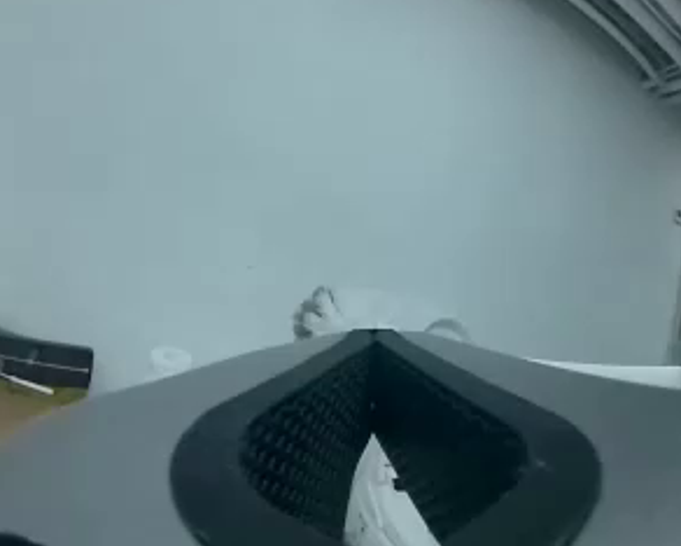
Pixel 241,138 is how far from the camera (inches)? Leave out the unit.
38.8

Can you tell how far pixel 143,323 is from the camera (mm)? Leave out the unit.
1007

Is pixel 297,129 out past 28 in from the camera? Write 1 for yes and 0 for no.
1

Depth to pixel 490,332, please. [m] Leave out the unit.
1.410

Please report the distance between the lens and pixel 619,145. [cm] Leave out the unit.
157.8

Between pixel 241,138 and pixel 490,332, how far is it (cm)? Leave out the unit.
119.5

